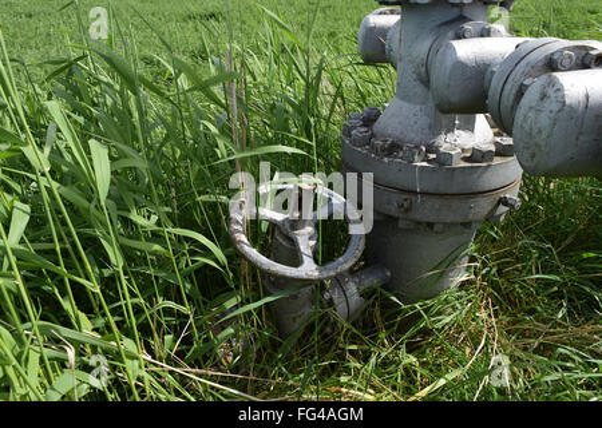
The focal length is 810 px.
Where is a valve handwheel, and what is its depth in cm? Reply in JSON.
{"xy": [298, 233], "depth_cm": 180.0}
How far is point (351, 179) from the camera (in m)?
1.929
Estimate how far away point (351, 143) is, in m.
1.941
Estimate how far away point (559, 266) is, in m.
2.120
